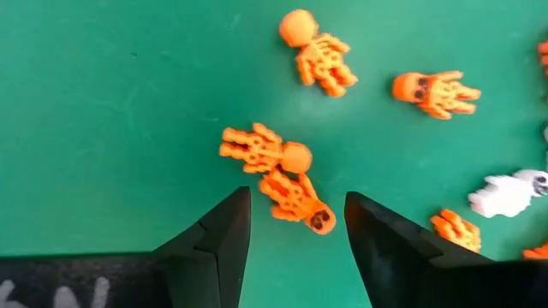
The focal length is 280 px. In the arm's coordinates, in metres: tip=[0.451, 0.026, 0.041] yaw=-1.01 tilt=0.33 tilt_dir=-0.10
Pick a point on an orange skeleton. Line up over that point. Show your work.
Orange skeleton: at (322, 68)
Where the gripper would land: (302, 201)
Gap right in the image ≈ 0.007 m
Gap up in the image ≈ 0.052 m
Image right, in the arm's axes = (cos(yaw), sin(yaw)) = (cos(-1.01), sin(-1.01)) = (0.532, -0.847)
Image up, in the arm's axes = (-sin(yaw), cos(yaw)) = (0.847, 0.532)
Move = gap right × image right + gap up × image up = 0.007 × (0.532, -0.847) + 0.052 × (0.847, 0.532) = (0.048, 0.022) m
Goal = tip + move = (0.451, 0.026) + (0.048, 0.022) = (0.499, 0.048) m
Distance to move = √(0.048² + 0.022²) = 0.053 m
Lined up before moving (within 0.02 m)? 0.053 ≥ 0.02, so no
